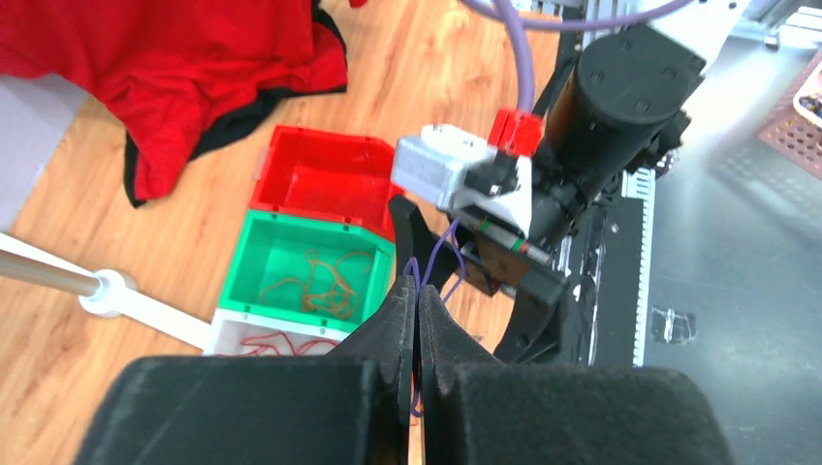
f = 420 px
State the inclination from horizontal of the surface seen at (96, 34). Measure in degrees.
approximately 87 degrees
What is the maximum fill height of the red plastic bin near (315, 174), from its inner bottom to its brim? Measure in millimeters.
approximately 76 mm
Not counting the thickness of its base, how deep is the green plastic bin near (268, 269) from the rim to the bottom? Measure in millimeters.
approximately 78 mm
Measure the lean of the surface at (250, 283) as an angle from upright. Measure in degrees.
approximately 2 degrees
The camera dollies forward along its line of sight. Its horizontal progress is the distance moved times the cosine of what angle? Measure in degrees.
approximately 71 degrees
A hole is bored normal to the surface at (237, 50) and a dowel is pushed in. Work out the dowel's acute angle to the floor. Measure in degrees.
approximately 23 degrees
